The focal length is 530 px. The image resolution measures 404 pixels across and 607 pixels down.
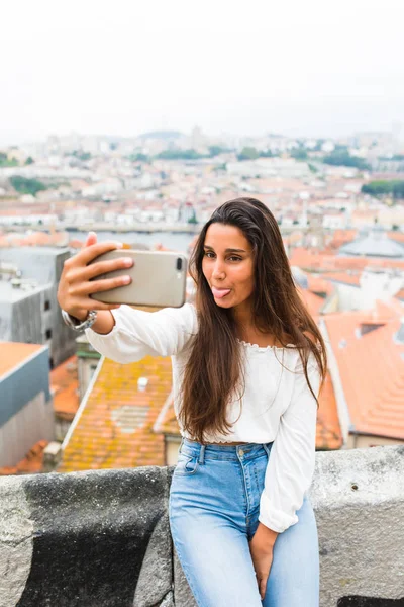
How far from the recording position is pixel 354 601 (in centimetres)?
132

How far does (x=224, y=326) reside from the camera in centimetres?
115

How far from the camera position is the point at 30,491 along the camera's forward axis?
47.8 inches

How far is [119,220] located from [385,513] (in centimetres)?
4936

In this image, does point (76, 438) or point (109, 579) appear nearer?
point (109, 579)

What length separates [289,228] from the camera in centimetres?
3969

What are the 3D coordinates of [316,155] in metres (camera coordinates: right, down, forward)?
(15.80, -20.39, 73.12)

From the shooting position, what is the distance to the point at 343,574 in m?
1.29

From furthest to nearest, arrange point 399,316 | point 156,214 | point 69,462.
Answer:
point 156,214
point 399,316
point 69,462

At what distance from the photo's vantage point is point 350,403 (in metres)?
9.71

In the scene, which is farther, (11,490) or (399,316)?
(399,316)

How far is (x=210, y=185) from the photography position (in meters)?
60.1

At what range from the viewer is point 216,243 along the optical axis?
111 cm

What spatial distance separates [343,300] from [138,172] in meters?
50.5

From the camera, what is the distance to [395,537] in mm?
1278

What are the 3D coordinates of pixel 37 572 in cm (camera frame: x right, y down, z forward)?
(-36, 58, 115)

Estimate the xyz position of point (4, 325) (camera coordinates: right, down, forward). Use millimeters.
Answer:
(-6461, 710, 17359)

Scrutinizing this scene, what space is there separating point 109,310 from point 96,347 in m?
0.08

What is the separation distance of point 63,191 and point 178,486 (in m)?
59.0

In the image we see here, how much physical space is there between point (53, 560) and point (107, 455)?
8.19 m

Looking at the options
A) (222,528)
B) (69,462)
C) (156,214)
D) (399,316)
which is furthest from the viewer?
(156,214)

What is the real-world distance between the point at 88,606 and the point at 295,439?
598 millimetres
